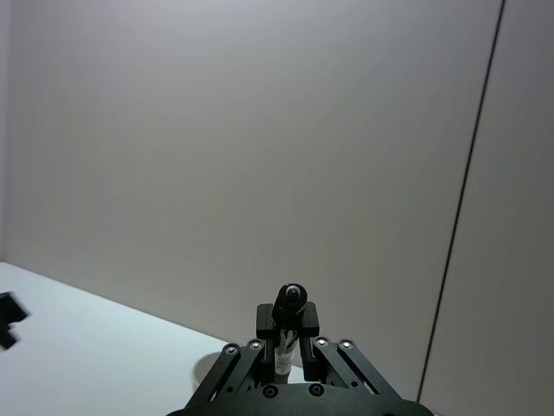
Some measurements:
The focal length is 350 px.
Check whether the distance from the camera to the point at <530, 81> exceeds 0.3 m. Yep
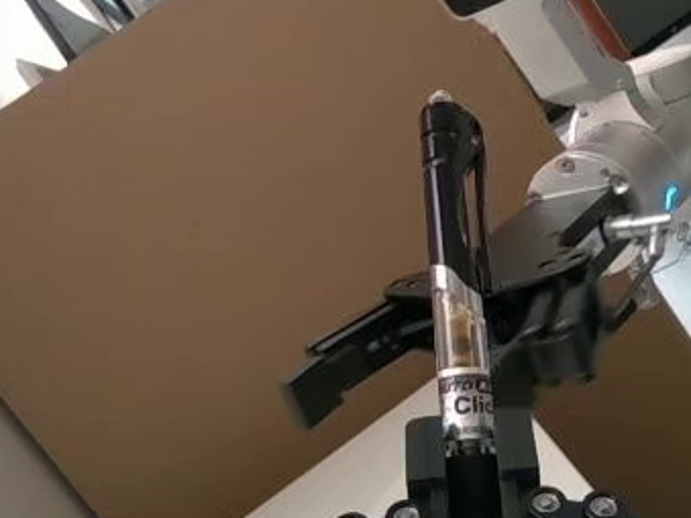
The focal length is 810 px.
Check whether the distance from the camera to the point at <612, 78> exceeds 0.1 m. Yep
